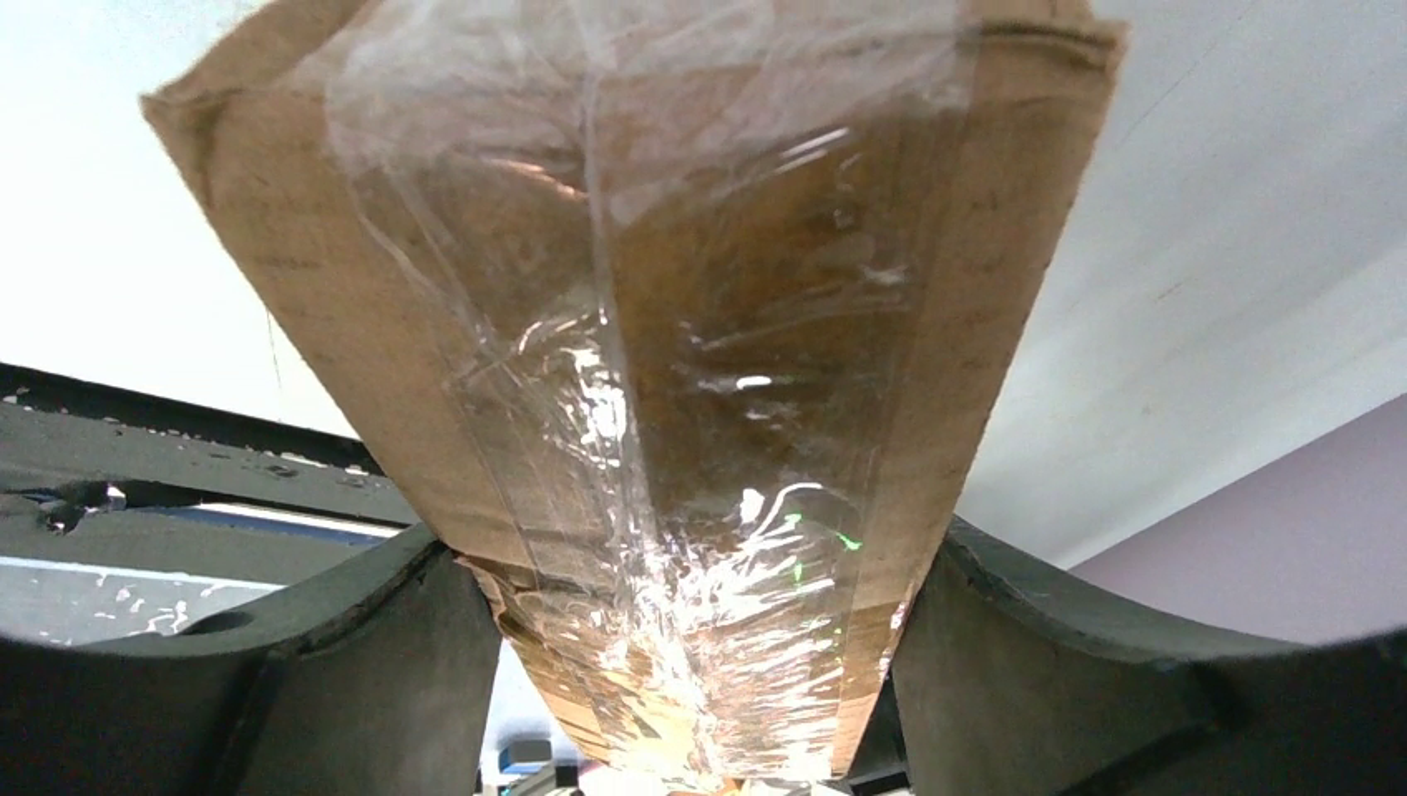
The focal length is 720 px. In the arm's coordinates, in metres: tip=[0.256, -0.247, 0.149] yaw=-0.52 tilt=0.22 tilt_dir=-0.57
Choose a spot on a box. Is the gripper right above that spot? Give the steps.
Box: pixel (637, 239)
Spot straight below the gripper: (696, 484)
Offset right in the image ~ -0.010 m
Offset up in the image ~ 0.086 m
Image right, in the arm's axes = (cos(yaw), sin(yaw)) = (cos(-0.52), sin(-0.52)) = (0.868, -0.497)
Image up, in the arm's axes = (-sin(yaw), cos(yaw)) = (0.497, 0.868)
Move = offset right * image right + offset up * image up = -0.010 * (0.868, -0.497) + 0.086 * (0.497, 0.868) = (0.034, 0.080) m
Target = tip + move = (0.256, -0.247) + (0.034, 0.080) = (0.290, -0.167) m
Distance to move = sqrt(0.034**2 + 0.080**2) = 0.087 m
Lined up (within 0.02 m)? 0.087 >= 0.02, so no
